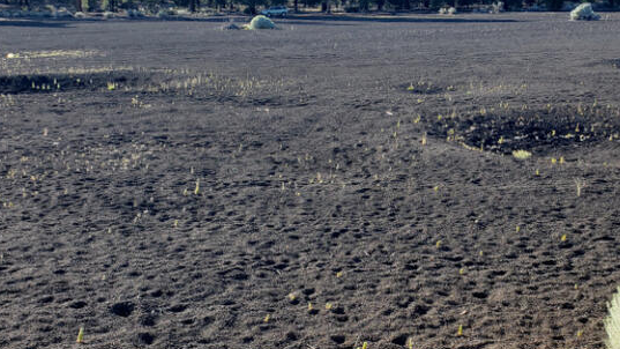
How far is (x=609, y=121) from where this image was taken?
11.4m

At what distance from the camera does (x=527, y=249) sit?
245 inches

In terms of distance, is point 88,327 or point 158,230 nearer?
point 88,327

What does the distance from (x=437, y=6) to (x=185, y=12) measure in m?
25.9

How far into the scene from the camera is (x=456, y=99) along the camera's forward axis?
13886 mm

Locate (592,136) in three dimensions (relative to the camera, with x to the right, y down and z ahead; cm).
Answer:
(476, -64, 1078)

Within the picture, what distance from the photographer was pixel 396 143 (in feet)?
34.5

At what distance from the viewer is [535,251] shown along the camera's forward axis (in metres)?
6.16

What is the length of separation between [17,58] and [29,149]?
14.0 meters

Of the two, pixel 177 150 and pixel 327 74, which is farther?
pixel 327 74

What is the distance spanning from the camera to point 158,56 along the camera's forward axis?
965 inches

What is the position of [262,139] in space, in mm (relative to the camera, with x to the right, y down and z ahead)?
(-763, -579, 11297)

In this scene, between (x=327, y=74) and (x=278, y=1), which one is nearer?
(x=327, y=74)

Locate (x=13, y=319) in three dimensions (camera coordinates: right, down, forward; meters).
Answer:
(-2.18, 1.08, 5.19)

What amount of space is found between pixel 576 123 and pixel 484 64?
8.81 m

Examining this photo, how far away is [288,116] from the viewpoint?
13080mm

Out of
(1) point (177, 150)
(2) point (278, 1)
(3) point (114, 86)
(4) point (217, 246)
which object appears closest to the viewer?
(4) point (217, 246)

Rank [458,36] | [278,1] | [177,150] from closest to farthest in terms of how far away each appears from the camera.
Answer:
[177,150]
[458,36]
[278,1]

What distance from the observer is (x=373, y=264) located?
6.07 meters

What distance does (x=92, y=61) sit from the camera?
22237 millimetres

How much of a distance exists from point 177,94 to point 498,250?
36.0 ft

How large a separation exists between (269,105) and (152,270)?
8.59 m

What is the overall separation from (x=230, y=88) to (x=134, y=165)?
707cm
